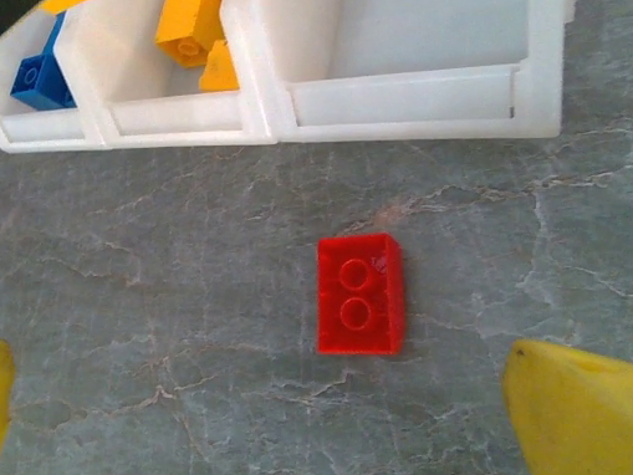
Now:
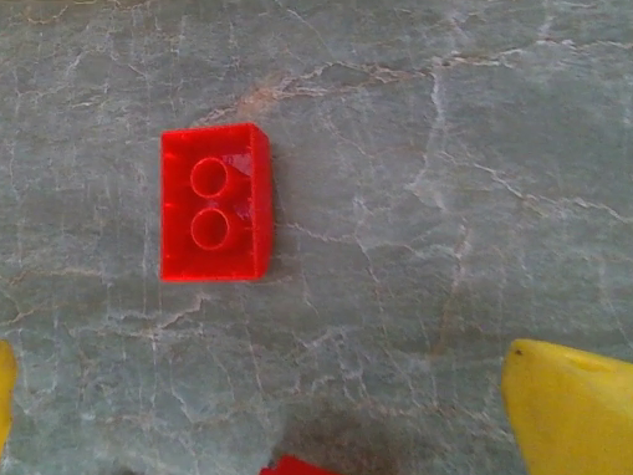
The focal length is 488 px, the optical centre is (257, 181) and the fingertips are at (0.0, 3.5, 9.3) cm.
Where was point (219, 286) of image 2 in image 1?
[361, 362]
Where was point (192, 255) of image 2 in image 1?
[341, 333]
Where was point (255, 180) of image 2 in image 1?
[390, 277]
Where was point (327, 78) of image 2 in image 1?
[445, 198]
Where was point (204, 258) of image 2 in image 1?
[350, 336]
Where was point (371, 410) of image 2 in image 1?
out of view
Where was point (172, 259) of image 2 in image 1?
[325, 335]
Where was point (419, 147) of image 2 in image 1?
[527, 252]
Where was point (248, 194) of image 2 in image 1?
[384, 287]
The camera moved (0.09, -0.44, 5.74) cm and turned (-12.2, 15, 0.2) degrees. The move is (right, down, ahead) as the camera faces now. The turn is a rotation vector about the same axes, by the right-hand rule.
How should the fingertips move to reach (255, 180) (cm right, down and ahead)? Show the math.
In image 1: (390, 277)
Lens distortion: small
With the camera's turn undone = (390, 277) rotated by (12.2, -15, -0.2) degrees = (258, 170)
Parallax in y = 170 - 180 = -10 px
Pixels from centre = 170 - 181 = -11 px
Depth = (focal length * move down - pixels from centre * move ahead) / parallax = (488 * (-0.44) - (-11) * 5.74) / (-10) = (-214.72 - (-63.14)) / (-10) = -151.58 / (-10) = 15.2 cm
Right of the camera = (x - centre x) * depth / focal length = (255 - 257) * 15.2 / 488 = -0.1 cm
Down from the camera = (y - centre y) * depth / focal length = (180 - 181) * 15.2 / 488 = 0.0 cm
From the fingertips = (right, down, depth) - fingertips = (-0.1, 0.0, 15.2) - (0.0, 3.5, 9.3) = (-0.1, -3.5, 5.9) cm
Between the fingers? no
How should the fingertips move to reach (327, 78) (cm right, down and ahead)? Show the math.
In image 1: (445, 198)
Lens distortion: small, but the parallax is too slight for a reliable depth
Depth ≈ 17.0 cm
Right of the camera = (x - centre x) * depth / focal length = (327 - 257) * 17.0 / 488 = 2.4 cm
Down from the camera = (y - centre y) * depth / focal length = (78 - 181) * 17.0 / 488 = -3.6 cm
From the fingertips = (right, down, depth) - fingertips = (2.4, -3.6, 17.0) - (0.0, 3.5, 9.3) = (2.4, -7.1, 7.7) cm
Between the fingers? no
